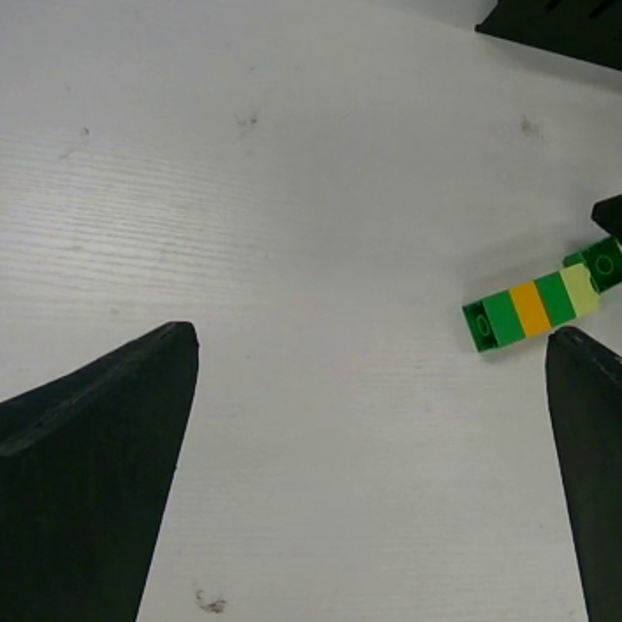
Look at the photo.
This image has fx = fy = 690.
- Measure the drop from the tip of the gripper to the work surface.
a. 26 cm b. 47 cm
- a
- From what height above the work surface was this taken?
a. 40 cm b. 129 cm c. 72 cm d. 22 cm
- a
